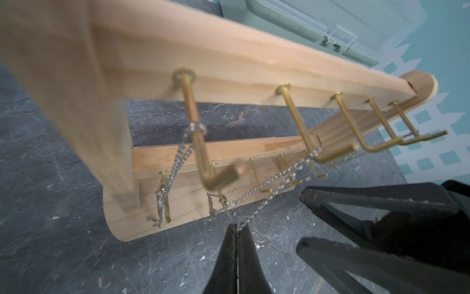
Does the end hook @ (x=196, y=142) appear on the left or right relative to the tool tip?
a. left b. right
a
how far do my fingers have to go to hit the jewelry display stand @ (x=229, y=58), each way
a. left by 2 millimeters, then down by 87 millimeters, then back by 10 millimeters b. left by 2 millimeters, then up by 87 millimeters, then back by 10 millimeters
b
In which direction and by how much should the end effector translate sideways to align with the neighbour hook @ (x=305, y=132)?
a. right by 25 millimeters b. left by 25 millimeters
a
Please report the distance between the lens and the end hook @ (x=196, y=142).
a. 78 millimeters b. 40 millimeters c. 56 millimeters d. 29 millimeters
b
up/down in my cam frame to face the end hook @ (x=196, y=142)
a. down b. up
b
